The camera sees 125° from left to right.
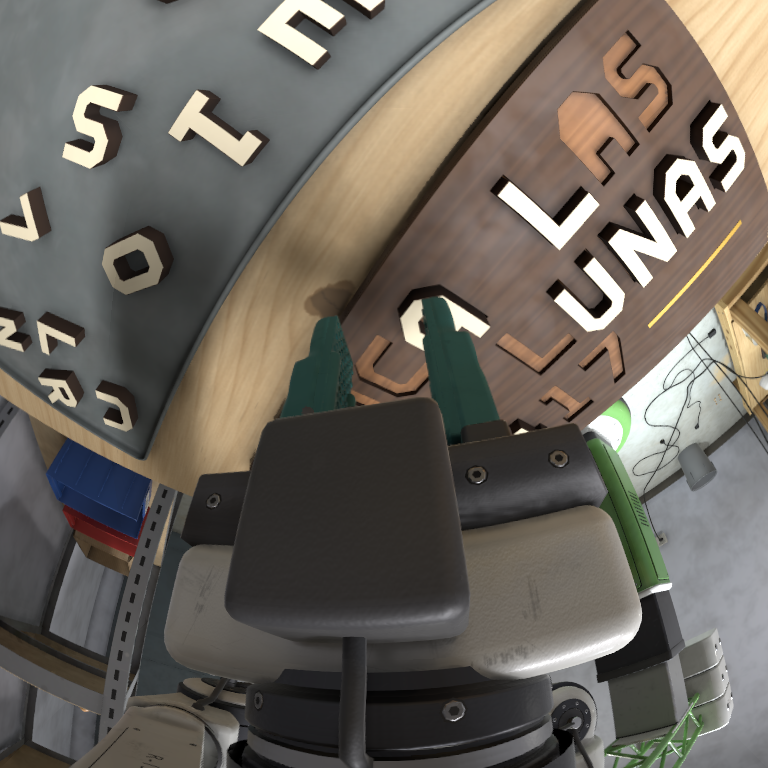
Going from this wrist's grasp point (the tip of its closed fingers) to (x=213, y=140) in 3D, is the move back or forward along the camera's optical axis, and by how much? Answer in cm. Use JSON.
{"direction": "back", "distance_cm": 2.6}

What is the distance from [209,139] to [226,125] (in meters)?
0.013

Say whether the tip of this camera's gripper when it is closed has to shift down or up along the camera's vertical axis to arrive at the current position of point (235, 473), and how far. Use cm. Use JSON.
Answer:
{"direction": "down", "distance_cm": 4.5}

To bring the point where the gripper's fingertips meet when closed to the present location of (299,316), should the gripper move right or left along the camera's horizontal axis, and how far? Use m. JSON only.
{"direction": "left", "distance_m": 0.056}

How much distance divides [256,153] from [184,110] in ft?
0.155

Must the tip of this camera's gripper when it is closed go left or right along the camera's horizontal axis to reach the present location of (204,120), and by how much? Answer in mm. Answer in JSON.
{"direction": "left", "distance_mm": 89}

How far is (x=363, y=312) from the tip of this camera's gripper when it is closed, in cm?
5.0

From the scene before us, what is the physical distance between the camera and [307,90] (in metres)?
0.129

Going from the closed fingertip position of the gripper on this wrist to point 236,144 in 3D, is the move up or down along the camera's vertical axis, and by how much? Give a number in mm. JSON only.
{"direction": "up", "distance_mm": 94}

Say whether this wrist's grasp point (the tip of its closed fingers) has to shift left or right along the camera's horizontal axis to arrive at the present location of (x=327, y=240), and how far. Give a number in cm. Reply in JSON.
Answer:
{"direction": "left", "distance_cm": 3.3}

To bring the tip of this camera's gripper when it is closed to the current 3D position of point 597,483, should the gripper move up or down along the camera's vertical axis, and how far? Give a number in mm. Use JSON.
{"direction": "down", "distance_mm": 43}

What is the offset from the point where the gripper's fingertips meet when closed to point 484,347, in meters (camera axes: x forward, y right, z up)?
(0.063, 0.064, 0.001)

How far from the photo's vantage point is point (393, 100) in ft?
0.452

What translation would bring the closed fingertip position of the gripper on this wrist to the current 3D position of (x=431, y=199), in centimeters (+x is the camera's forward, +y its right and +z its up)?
(0.1, 2.3, 6.9)

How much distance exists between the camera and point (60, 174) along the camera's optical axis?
13.1 cm

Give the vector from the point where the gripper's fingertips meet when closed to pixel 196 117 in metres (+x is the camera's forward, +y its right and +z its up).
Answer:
(-0.036, -0.093, 0.108)

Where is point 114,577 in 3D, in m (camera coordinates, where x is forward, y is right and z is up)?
(1.828, -2.049, -1.471)

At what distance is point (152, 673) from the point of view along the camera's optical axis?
1497mm

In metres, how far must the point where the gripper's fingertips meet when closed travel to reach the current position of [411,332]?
0.046
